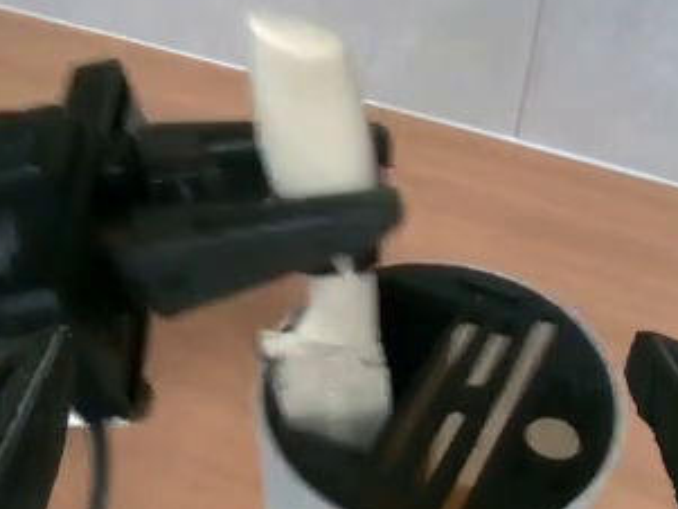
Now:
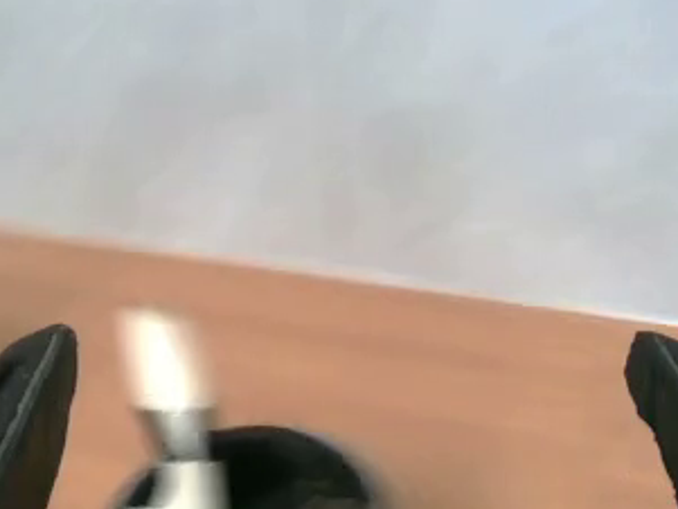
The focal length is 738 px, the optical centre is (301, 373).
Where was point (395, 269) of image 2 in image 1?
[602, 137]
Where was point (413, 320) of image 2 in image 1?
[613, 204]
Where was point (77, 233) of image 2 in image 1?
[218, 49]
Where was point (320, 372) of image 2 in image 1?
[495, 252]
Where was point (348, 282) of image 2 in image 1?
[534, 147]
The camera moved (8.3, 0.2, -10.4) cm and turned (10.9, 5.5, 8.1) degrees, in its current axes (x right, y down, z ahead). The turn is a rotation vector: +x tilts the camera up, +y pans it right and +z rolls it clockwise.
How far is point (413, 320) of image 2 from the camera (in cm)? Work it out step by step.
Same point in image 1: (613, 204)
Lens distortion: small
Without the rotation = (613, 204) rotated by (-10.9, -5.5, -8.1) degrees = (510, 316)
Shift in x = 510 − 413 = 97 px
Pixels from centre = 510 − 301 = 209 px
Depth = (focal length × move right − pixels from centre × move ahead) / shift = (738 × 8.3 − 209 × (-10.4)) / 97 = (6125.4 − (-2173.6)) / 97 = 8299 / 97 = 85.6 cm
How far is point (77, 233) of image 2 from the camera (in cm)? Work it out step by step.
Same point in image 1: (218, 49)
Lens distortion: small
Without the rotation = (218, 49) rotated by (-10.9, -5.5, -8.1) degrees = (119, 220)
Shift in x = 119 − 77 = 42 px
Pixels from centre = 119 − 301 = -182 px
Depth = (focal length × move right − pixels from centre × move ahead) / shift = (738 × 8.3 − (-182) × (-10.4)) / 42 = (6125.4 − 1892.8) / 42 = 4232.6 / 42 = 100.8 cm
